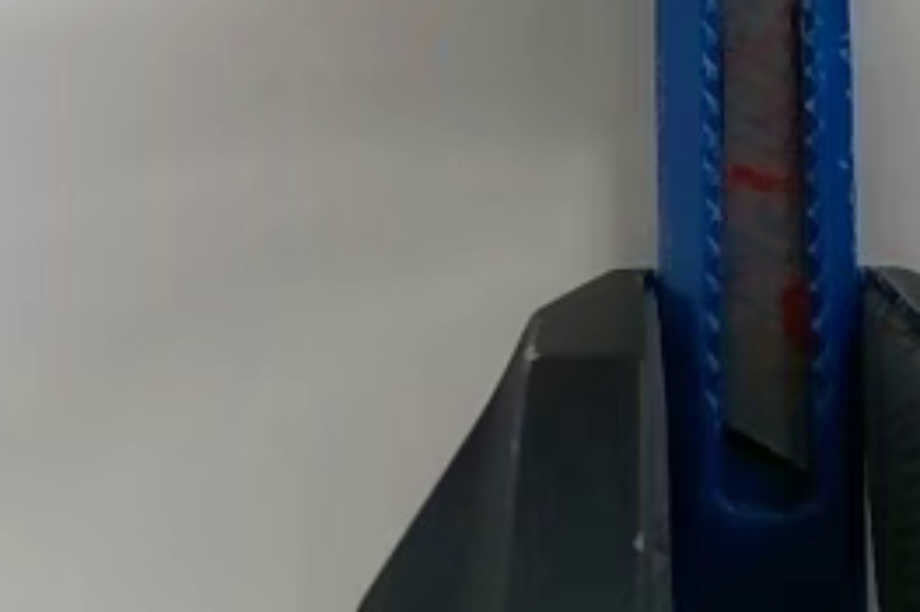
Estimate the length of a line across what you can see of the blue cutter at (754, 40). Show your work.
Physical span ~ 1.4 cm
Edges: (654, 43), (847, 39)
Apparent span = sqrt((847 - 654)**2 + (43 - 39)**2) = 193 px
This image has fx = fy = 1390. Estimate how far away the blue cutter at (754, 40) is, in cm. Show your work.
Distance from the camera = focal length * physical span / apparent span = 1390 * 1.4 / 193 = 10.1 cm
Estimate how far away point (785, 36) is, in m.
0.098
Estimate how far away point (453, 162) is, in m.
0.105
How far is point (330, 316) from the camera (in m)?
0.102
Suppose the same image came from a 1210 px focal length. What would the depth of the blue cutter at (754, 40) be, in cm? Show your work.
Distance from the camera = focal length * physical span / apparent span = 1210 * 1.4 / 193 = 8.8 cm
